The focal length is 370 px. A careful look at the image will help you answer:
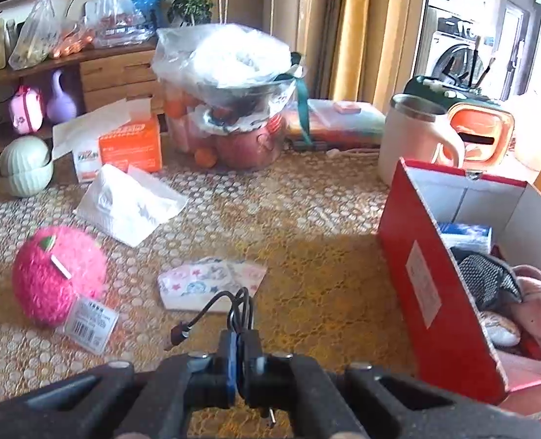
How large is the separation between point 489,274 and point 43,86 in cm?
176.0

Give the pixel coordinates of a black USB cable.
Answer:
(232, 317)

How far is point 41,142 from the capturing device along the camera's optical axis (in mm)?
454

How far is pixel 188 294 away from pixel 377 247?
230mm

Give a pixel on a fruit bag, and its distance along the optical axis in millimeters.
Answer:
[230, 99], 478 millimeters

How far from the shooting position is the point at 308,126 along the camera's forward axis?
49.5 centimetres

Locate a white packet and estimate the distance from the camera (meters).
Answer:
(127, 207), 0.434 meters

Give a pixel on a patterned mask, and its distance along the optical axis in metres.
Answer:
(206, 283), 0.355 metres

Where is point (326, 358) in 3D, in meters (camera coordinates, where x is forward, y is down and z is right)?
(0.300, 0.120, 0.050)

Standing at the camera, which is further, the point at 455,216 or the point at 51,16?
the point at 51,16

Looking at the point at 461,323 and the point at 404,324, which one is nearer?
the point at 461,323

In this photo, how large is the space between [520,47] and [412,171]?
2.655 m

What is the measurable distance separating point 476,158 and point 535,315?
1.323ft

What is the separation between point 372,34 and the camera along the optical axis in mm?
1536

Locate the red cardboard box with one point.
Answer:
(436,290)

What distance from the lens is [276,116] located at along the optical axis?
1.750 feet

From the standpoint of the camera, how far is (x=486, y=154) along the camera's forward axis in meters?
0.589

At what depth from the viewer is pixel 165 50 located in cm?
42.5

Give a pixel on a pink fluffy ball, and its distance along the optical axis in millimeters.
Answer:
[59,280], 270 millimeters

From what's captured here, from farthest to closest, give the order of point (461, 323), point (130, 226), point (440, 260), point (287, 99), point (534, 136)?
point (534, 136) → point (287, 99) → point (130, 226) → point (440, 260) → point (461, 323)

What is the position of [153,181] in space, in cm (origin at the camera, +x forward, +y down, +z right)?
(48.0, -5.4, -15.8)

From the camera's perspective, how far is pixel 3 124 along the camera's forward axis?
4.707 ft

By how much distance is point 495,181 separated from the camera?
393 mm
